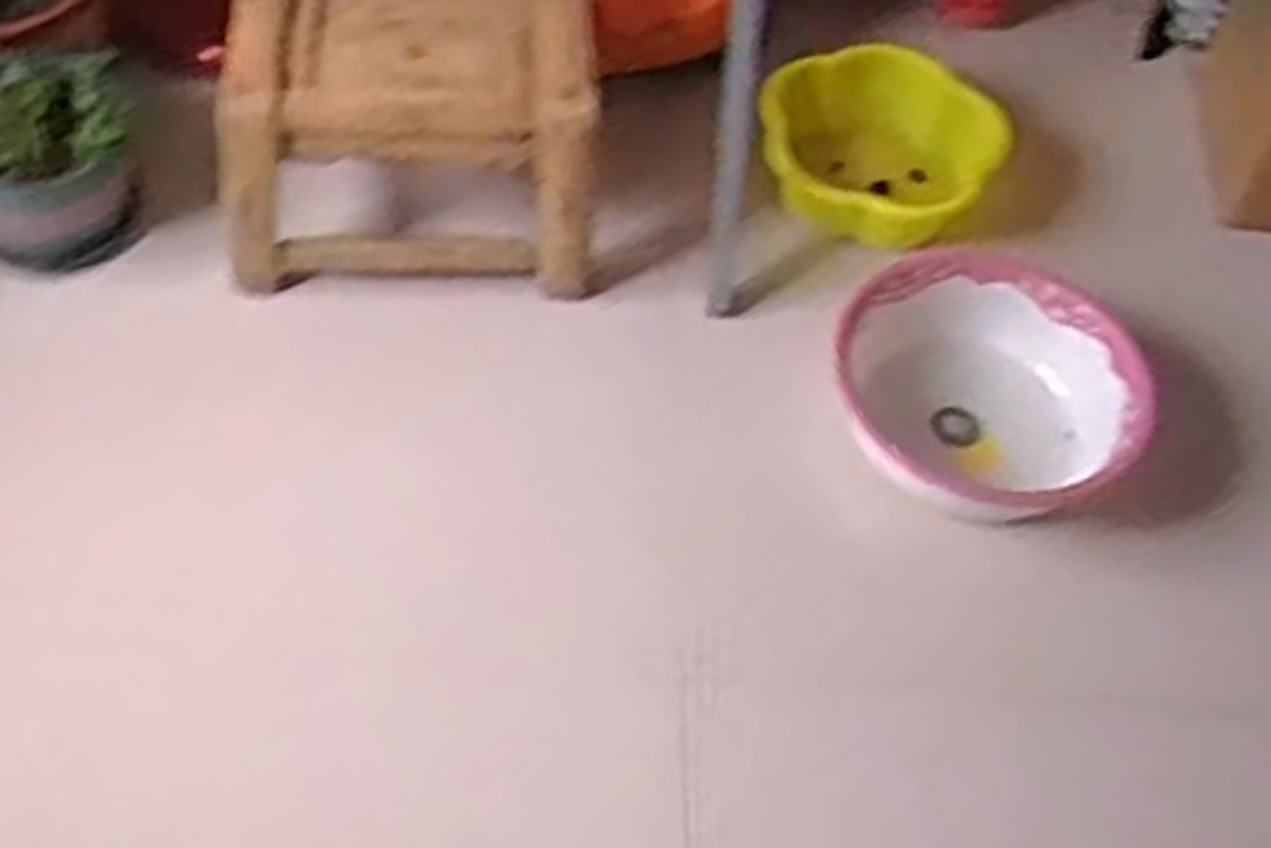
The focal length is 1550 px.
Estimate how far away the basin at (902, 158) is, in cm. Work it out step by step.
Endpoints: (759, 145), (1014, 145)
True span: about 28.0 cm
Span in the image = 1014 - 759 = 255 px
Depth = focal length * true span / span in the image = 1550 * 28.0 / 255 = 170.2 cm
